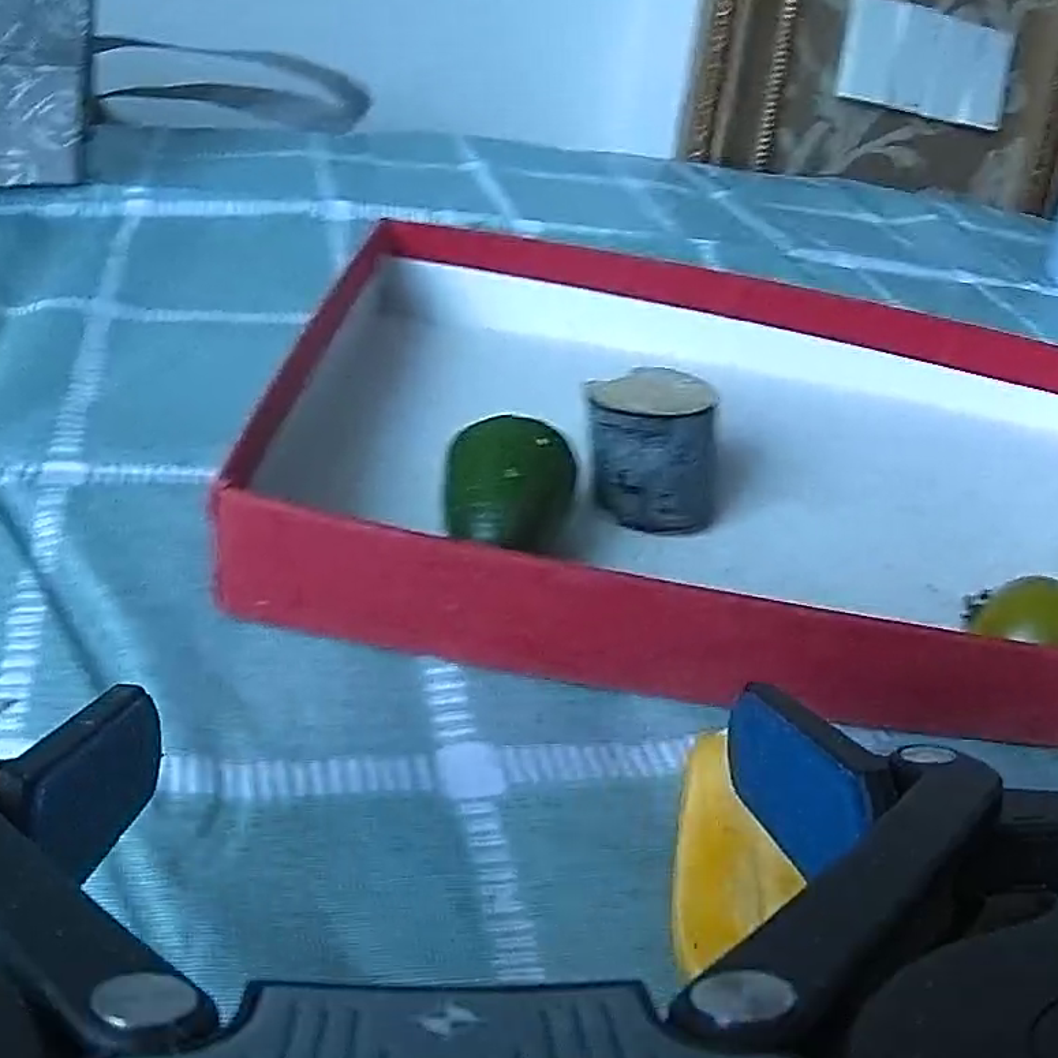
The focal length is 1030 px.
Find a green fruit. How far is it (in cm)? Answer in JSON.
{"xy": [507, 482], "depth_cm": 23.3}
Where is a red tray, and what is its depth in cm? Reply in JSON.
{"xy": [731, 625], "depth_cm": 20.0}
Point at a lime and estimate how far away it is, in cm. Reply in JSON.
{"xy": [1035, 613], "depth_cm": 21.0}
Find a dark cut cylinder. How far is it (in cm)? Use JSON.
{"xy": [650, 451], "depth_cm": 25.7}
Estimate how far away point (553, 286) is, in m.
0.366
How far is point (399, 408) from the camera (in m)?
0.311
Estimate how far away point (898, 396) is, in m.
0.362
